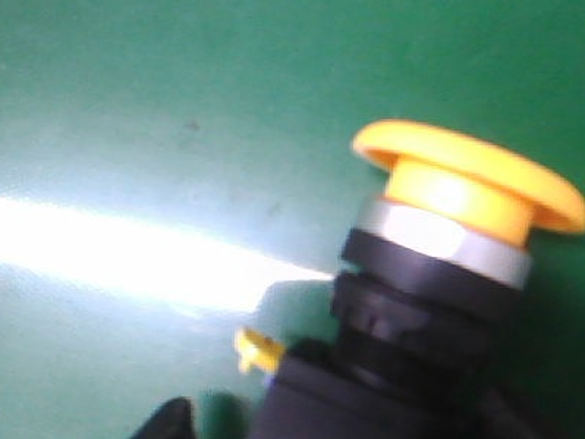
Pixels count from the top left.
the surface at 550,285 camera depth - 5.3 inches
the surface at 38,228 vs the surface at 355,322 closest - The surface at 355,322
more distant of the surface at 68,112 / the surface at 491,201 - The surface at 68,112
